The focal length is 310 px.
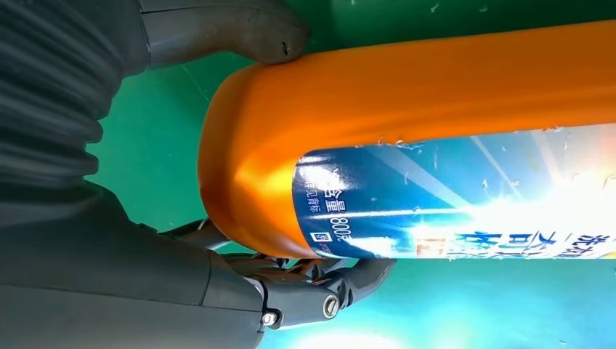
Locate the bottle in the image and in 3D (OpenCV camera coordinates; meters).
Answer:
[436,145], at (0.037, -0.010, 0.090)

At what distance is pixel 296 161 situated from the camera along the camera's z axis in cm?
10.2

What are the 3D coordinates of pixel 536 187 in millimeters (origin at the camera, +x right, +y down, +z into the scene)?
(65, 3, 88)

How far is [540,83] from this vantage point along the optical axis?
0.085 meters

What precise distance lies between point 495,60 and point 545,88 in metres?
0.016

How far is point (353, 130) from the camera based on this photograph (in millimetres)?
96

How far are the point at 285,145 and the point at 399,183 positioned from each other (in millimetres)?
38

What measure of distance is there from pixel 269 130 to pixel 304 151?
0.014 meters

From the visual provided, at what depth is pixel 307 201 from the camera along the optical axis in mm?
105

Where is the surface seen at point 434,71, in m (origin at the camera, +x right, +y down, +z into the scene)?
(0.039, -0.033, 0.095)

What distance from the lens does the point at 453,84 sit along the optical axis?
91 mm

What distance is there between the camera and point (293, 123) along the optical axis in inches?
3.97

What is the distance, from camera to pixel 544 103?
83mm

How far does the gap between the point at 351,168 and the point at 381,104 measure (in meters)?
0.021

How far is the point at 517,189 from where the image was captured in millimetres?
89
